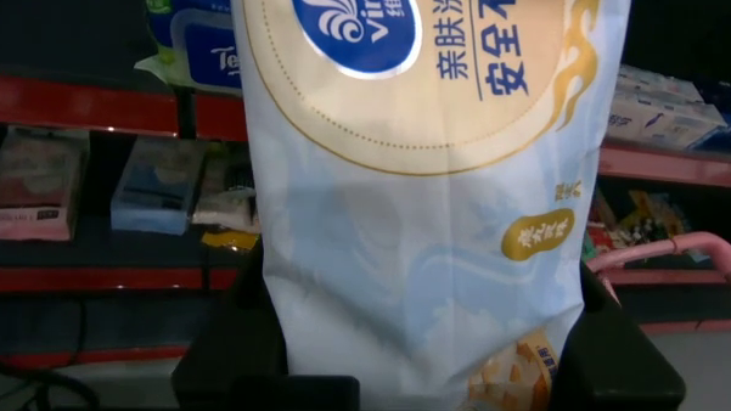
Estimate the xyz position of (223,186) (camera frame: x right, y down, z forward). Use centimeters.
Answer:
(-25.5, -3.3, 71.9)

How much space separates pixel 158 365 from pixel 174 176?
23.14 inches

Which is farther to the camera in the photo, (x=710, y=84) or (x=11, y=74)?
(x=710, y=84)

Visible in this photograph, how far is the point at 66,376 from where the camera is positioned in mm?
965

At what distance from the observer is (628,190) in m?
1.03

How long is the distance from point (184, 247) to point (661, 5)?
92.1 centimetres

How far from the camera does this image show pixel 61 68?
342 mm

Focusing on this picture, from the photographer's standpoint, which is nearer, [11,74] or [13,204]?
[11,74]

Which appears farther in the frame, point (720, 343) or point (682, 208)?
point (720, 343)

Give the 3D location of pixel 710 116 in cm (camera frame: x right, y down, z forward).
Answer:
(41.8, -10.8, 48.9)

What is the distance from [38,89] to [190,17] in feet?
0.50

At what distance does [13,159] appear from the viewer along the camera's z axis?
0.66 metres

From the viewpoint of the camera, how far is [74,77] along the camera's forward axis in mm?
342

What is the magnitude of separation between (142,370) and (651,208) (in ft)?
4.42

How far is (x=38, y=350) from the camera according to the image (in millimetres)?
899

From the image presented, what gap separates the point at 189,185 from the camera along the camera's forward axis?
2.317ft

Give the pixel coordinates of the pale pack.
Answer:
(433, 167)

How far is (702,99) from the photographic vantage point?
509 millimetres
